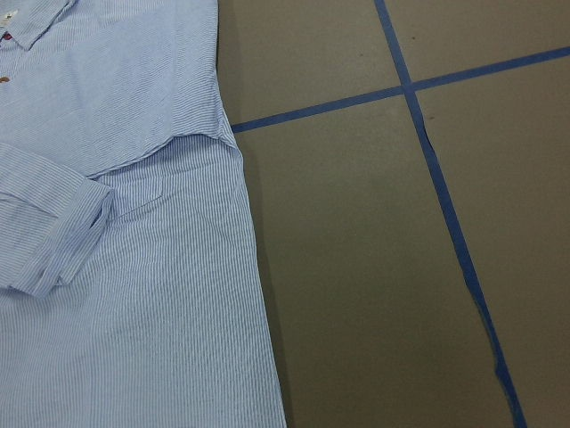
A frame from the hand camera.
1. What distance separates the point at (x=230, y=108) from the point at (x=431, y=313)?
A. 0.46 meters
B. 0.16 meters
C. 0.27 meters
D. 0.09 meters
C
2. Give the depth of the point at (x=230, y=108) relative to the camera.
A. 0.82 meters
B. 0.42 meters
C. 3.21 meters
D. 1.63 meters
B
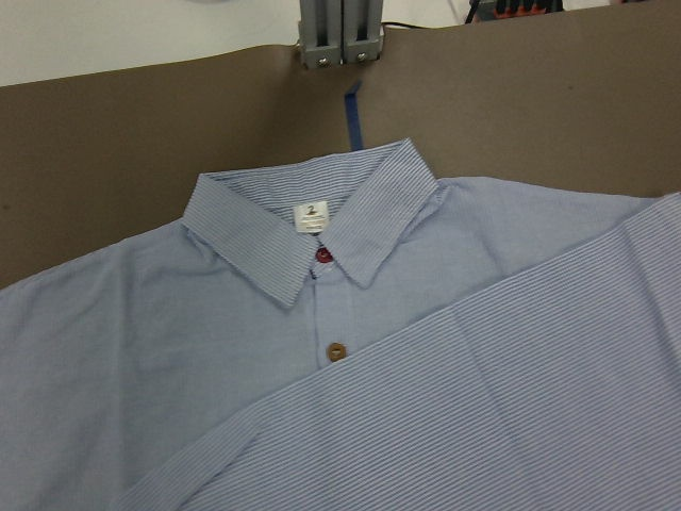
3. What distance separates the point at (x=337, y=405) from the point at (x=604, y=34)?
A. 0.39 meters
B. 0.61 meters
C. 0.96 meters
A
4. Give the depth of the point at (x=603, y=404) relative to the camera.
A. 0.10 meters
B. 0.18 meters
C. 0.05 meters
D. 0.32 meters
D
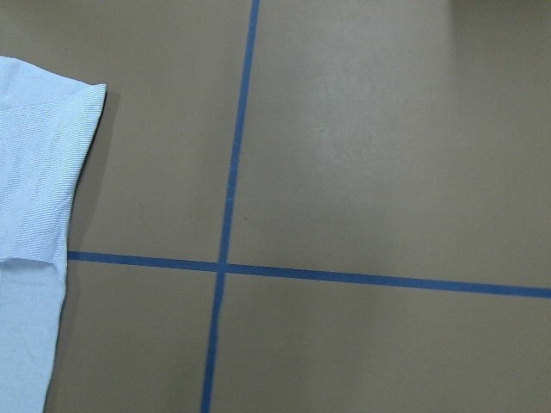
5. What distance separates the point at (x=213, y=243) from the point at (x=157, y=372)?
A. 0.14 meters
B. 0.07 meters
A
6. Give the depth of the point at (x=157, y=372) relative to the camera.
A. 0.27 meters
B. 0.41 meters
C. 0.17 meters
B
